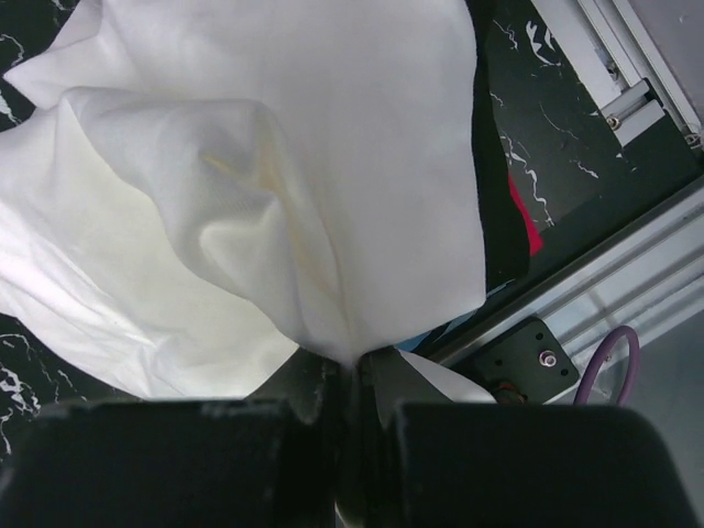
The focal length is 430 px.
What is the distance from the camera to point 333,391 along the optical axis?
0.08 meters

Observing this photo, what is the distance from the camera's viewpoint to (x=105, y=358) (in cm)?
20.5

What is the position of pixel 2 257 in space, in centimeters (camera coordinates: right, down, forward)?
(-14.9, -0.5, 17.9)

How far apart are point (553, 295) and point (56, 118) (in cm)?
35.3

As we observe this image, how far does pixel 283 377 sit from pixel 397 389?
25 mm

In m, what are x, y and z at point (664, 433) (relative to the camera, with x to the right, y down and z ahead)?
(0.274, 0.147, 0.378)

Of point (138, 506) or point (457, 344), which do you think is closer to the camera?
point (138, 506)

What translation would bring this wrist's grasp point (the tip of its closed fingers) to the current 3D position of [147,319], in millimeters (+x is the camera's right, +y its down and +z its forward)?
(-87, 2, 33)

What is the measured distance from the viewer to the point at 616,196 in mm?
351

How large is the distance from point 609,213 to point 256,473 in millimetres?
393

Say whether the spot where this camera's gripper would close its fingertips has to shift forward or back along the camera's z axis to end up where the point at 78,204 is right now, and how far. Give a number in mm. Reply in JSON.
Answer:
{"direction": "forward", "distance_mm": 19}

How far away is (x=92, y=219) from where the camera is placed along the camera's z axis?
17.0 centimetres

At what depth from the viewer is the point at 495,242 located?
0.27 metres

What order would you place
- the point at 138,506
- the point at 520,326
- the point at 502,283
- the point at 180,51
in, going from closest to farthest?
the point at 138,506 → the point at 180,51 → the point at 502,283 → the point at 520,326

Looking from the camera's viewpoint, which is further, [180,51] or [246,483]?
[180,51]

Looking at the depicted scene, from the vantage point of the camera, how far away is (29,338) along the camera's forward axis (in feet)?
1.29

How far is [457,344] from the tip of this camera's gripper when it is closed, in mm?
246

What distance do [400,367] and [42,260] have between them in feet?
0.55

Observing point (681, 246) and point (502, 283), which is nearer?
point (502, 283)

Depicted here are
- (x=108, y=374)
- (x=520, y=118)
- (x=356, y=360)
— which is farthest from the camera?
(x=520, y=118)

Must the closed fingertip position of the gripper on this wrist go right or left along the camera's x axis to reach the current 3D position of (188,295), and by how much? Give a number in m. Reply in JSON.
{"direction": "left", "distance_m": 0.067}

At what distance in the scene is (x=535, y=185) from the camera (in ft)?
1.13

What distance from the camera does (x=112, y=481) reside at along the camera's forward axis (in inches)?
1.21

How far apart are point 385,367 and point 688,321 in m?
0.38

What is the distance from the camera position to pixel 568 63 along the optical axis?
32.5 cm

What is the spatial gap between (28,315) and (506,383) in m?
0.34

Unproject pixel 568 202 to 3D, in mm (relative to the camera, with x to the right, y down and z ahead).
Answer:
(171, -53, 345)
